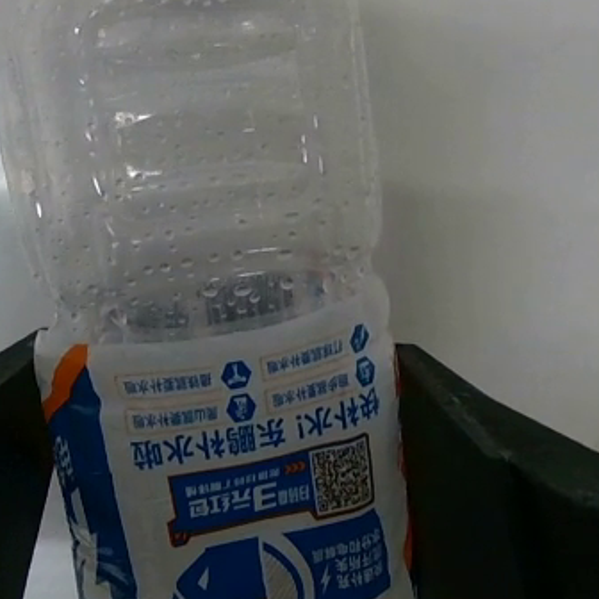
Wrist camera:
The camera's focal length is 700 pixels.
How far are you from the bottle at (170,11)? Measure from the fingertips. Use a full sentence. The gap from the gripper tips to the bottle at (170,11) is around 6.9cm.
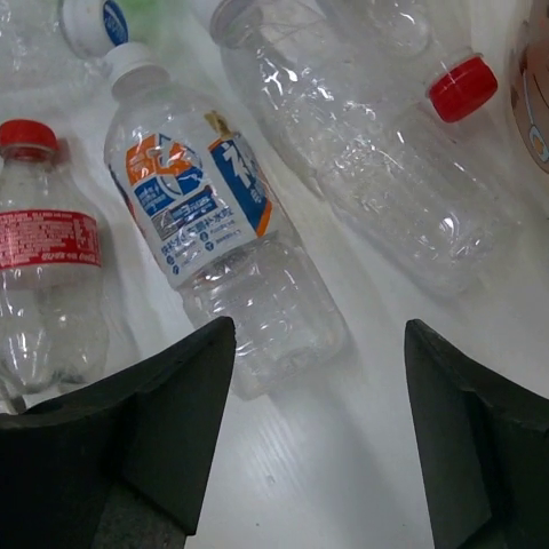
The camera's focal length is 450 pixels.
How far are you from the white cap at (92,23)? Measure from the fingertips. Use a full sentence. The gap from the gripper tips to the white cap at (92,23) is around 21.3cm.
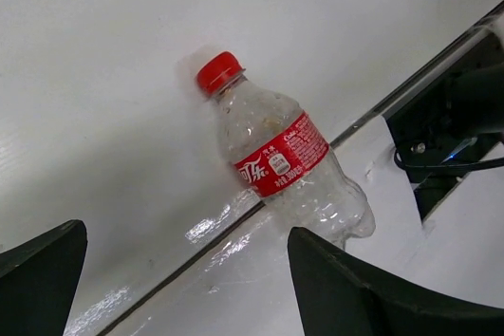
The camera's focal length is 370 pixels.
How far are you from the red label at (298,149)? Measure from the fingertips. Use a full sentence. The gap from the gripper tips to the red label at (298,149) is around 11.8cm.
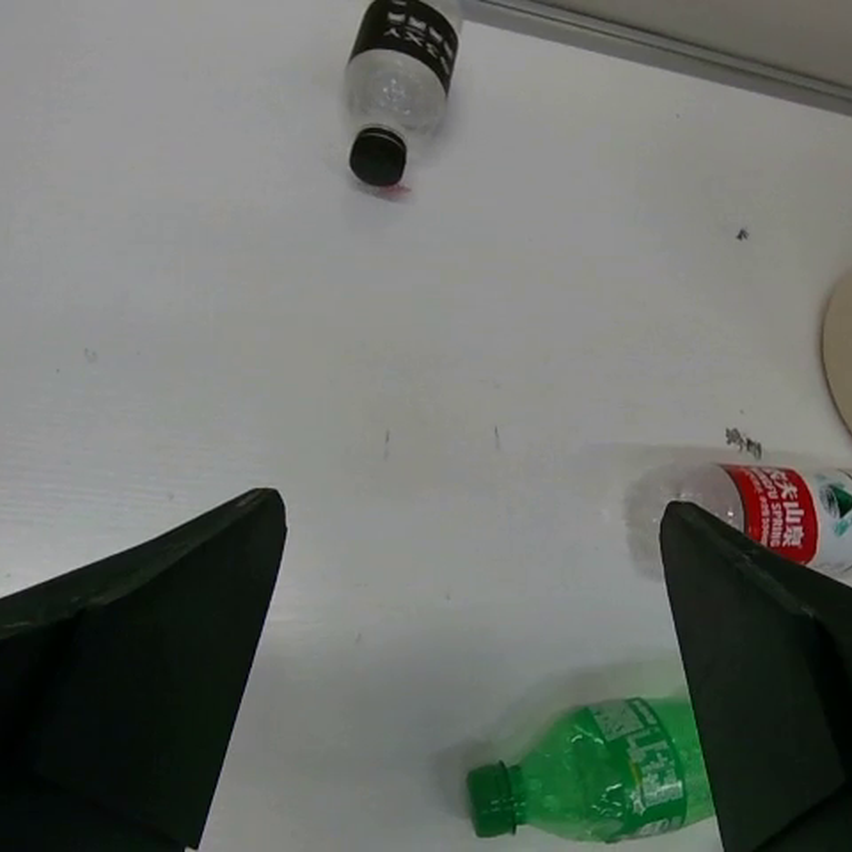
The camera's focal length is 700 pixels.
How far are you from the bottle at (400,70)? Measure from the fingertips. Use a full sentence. The gap from the gripper tips to the bottle at (400,70) is around 33.1cm.
